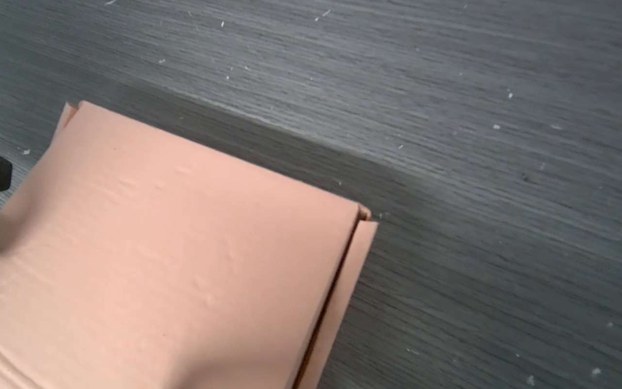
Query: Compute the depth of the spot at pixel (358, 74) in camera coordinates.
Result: 6.8 in from the camera.
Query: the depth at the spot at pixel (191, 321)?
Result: Estimated at 4.0 in.
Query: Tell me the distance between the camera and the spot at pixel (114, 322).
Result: It's roughly 4.1 in from the lens.
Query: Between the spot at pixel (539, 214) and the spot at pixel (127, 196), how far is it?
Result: About 6.7 in, straight-line.
